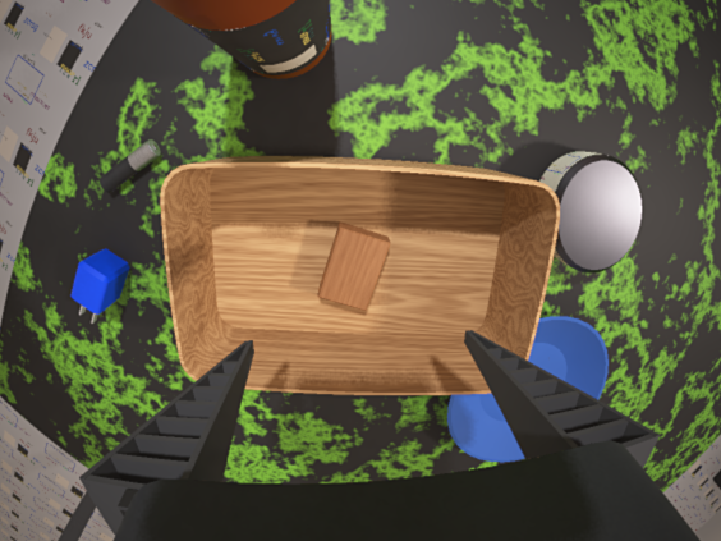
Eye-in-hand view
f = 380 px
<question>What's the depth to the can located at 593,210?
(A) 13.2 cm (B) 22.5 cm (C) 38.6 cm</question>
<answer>(B)</answer>
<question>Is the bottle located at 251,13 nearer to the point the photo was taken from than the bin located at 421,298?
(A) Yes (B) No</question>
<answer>(A)</answer>
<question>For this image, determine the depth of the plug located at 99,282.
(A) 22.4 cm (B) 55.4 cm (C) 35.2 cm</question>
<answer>(A)</answer>
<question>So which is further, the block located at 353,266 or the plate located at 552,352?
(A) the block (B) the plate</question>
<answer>(B)</answer>
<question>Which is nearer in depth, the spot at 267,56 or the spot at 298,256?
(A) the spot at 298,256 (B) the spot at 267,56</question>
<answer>(B)</answer>
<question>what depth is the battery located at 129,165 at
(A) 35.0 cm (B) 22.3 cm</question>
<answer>(B)</answer>
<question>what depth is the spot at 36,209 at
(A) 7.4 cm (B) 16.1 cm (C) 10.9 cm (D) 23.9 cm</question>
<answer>(D)</answer>
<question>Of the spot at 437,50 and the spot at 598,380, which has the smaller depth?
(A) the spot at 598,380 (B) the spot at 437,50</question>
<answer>(B)</answer>
